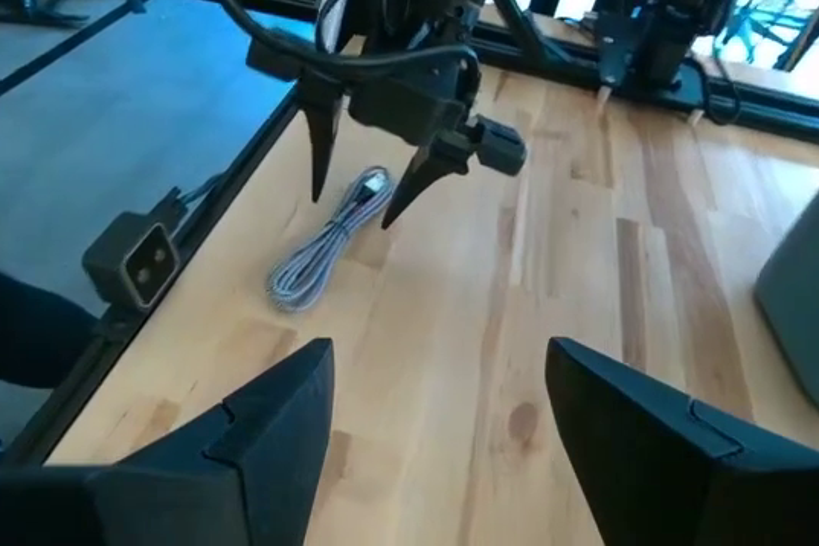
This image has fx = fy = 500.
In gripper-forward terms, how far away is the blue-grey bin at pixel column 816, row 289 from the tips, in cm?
21.0 centimetres.
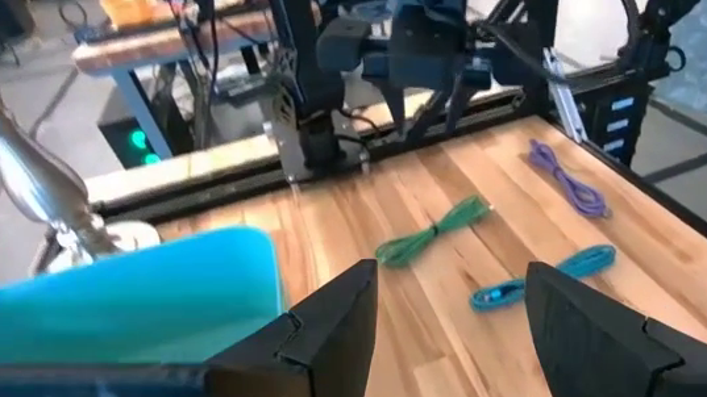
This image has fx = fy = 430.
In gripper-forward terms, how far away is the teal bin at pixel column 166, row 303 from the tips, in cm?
25.2 centimetres.
